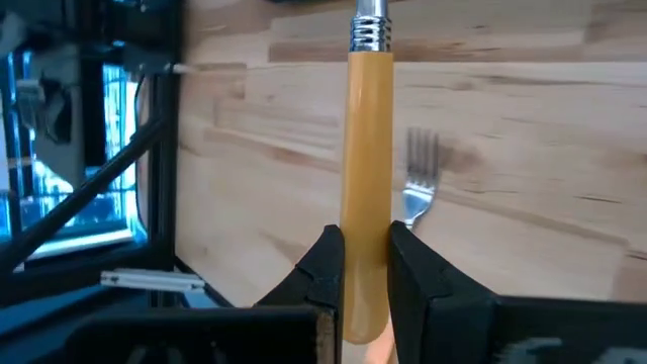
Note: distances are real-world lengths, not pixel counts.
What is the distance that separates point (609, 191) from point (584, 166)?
17 mm

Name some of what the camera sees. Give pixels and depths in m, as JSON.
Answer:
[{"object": "spoon", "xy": [368, 152], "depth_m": 0.099}]

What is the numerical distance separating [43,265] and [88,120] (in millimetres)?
447

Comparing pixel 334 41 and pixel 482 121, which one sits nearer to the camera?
pixel 482 121

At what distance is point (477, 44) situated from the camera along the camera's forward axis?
21.2cm

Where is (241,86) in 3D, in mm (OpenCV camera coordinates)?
(-108, -118, 399)

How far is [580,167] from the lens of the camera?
0.593ft

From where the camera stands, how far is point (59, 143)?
0.860 metres

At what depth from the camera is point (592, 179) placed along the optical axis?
0.582 ft

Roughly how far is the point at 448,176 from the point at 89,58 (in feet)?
2.838

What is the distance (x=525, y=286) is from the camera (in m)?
0.204

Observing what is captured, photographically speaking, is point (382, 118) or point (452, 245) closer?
point (382, 118)

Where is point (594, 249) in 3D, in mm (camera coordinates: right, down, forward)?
(146, 37, 179)

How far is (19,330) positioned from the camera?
2115mm

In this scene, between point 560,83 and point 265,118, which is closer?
point 560,83

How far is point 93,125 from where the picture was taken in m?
0.787

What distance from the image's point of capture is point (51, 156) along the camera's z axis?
3.087 feet

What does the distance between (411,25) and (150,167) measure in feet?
1.688
